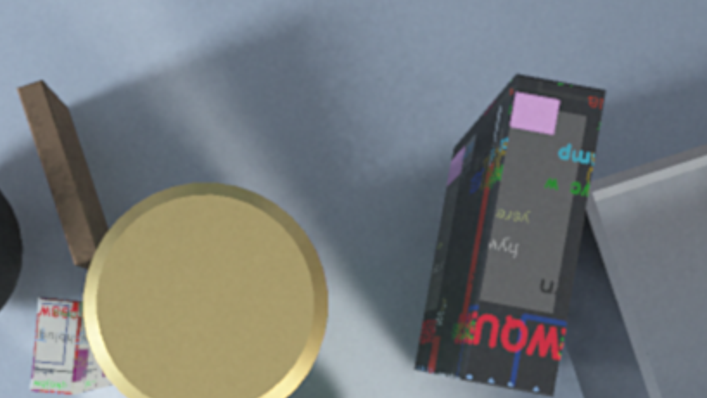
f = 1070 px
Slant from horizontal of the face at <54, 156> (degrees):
1
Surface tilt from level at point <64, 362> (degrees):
2
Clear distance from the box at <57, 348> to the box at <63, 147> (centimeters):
1.3
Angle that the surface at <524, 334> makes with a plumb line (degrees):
90
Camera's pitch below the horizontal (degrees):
82
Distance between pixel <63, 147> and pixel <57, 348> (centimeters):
7.6
